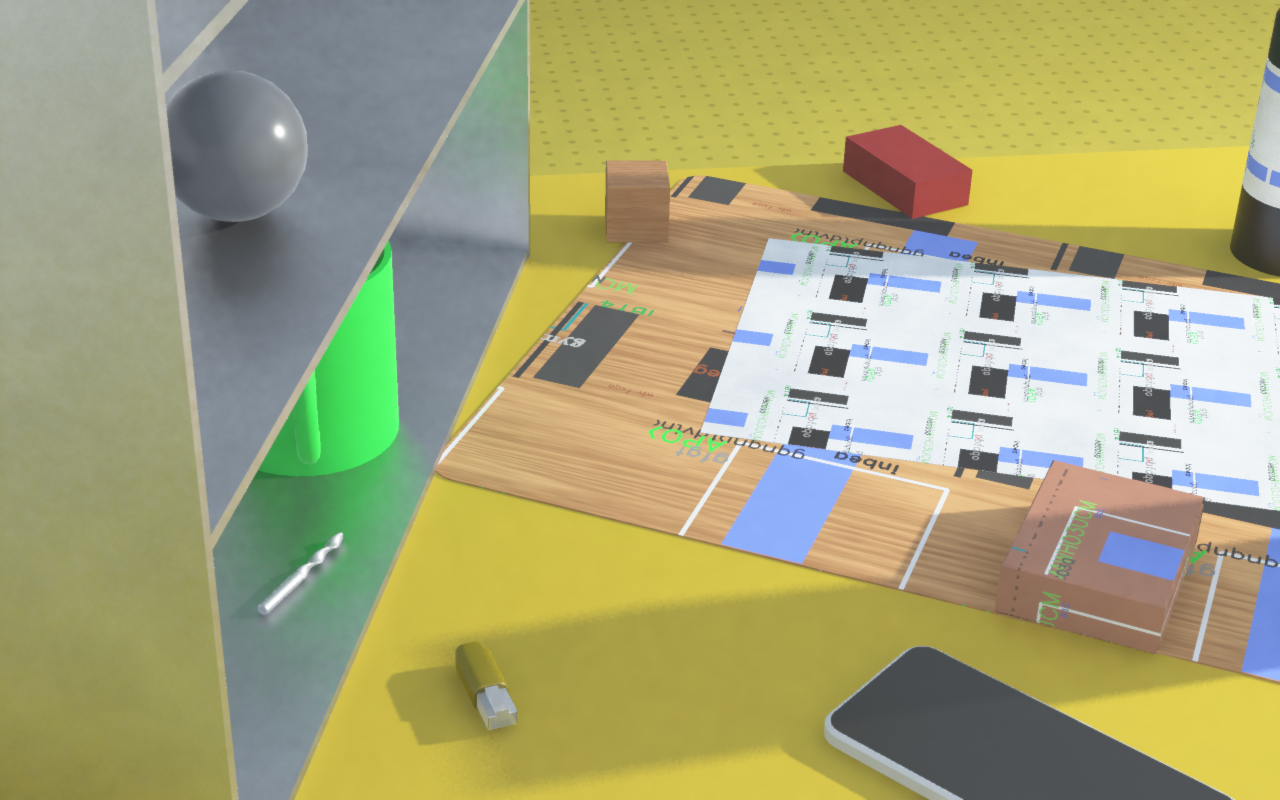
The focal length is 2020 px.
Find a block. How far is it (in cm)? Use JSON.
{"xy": [907, 171], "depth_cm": 116.7}
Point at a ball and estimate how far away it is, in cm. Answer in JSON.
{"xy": [235, 145], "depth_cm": 76.1}
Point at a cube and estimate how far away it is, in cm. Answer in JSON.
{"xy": [637, 201], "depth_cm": 111.8}
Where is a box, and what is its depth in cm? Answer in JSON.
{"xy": [1101, 556], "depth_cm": 84.4}
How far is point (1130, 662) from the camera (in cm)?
82.6
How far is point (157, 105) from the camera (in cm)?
53.7
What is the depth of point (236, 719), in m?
0.774
